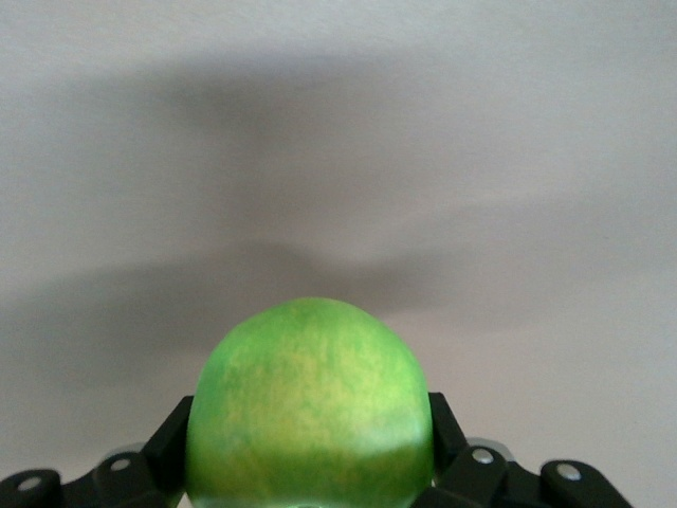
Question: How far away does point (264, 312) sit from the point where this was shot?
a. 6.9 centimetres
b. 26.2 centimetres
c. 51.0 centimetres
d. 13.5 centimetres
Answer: d

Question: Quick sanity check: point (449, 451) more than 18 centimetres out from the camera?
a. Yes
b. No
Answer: b

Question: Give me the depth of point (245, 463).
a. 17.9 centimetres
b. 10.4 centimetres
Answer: b

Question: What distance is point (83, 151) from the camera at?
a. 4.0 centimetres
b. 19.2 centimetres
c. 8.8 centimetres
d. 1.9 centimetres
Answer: b

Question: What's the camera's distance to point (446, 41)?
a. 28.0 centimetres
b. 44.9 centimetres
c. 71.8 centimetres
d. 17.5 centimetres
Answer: d

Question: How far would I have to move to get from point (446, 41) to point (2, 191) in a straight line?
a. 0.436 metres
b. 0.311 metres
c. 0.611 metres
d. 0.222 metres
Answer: d

